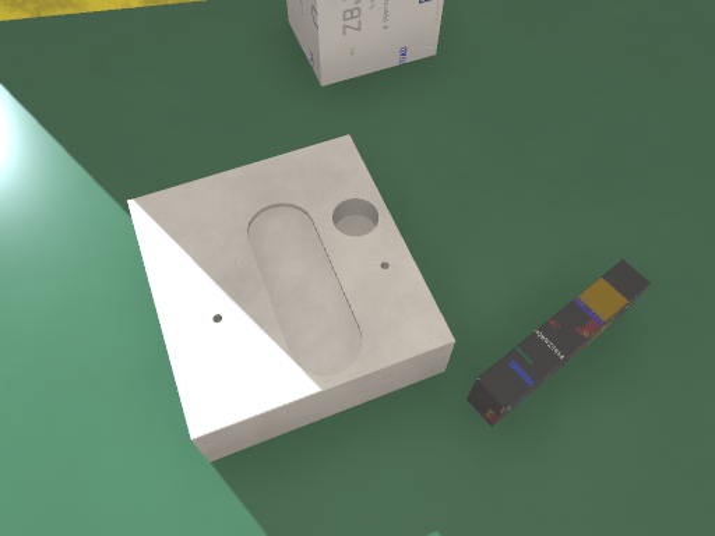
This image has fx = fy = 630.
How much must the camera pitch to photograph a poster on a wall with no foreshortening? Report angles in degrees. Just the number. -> 60
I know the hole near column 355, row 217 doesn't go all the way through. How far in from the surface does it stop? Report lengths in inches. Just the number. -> 0.6
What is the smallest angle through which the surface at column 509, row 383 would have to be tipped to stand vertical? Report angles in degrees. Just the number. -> 90
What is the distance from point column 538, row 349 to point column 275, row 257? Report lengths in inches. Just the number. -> 5.7
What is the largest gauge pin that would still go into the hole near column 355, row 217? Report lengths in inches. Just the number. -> 1.0
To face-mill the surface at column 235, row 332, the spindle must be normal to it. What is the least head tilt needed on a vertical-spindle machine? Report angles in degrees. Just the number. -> 0
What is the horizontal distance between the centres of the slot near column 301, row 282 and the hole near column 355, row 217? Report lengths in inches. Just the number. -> 1.9
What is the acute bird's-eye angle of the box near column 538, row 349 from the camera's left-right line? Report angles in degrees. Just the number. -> 39
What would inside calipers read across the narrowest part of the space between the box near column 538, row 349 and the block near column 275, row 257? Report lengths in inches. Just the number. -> 0.8
